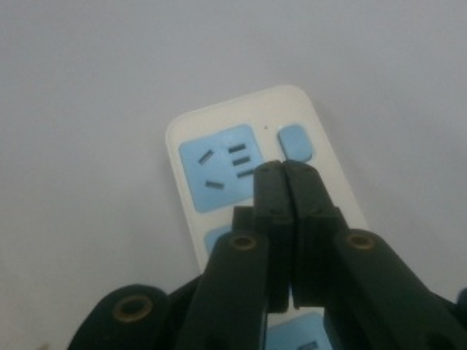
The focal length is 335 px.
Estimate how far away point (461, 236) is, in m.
0.166
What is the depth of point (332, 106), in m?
0.193
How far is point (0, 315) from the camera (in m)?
0.156
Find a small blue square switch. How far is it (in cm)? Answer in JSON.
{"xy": [295, 143], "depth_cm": 15.3}
